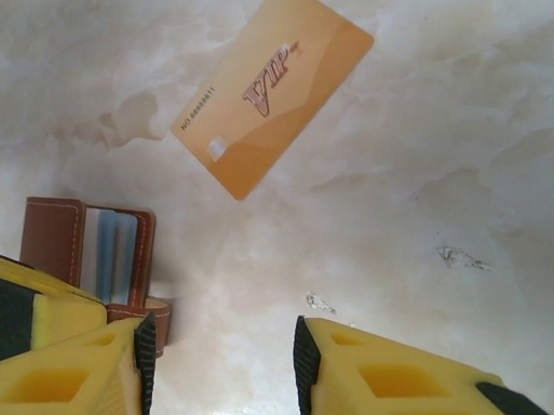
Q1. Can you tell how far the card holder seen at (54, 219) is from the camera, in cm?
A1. 19.5

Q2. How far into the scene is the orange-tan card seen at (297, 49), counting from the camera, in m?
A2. 0.180

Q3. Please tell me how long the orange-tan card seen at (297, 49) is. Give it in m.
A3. 0.085

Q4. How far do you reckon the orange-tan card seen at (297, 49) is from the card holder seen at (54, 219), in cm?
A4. 13.3

